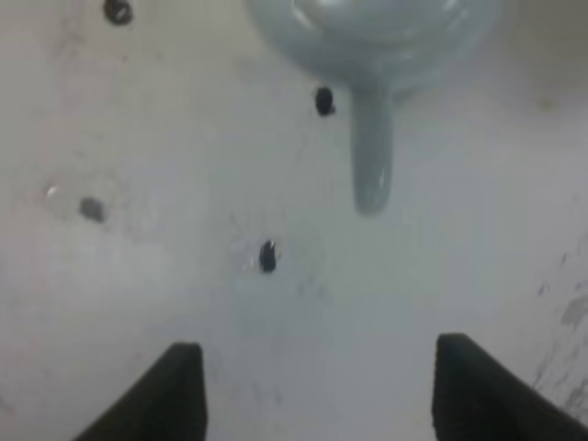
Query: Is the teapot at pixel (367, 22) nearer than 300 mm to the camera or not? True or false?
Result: true
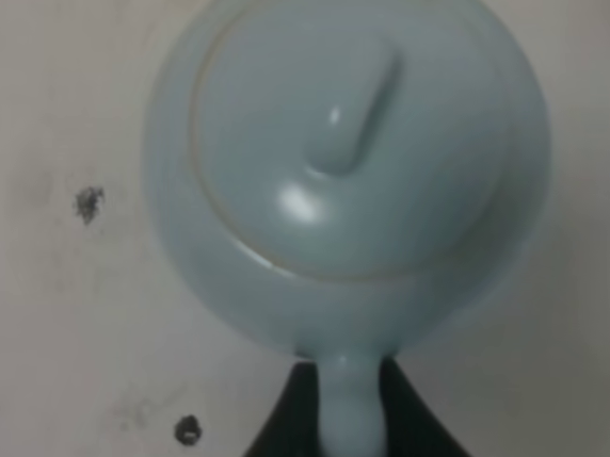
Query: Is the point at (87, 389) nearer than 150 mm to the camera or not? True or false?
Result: false
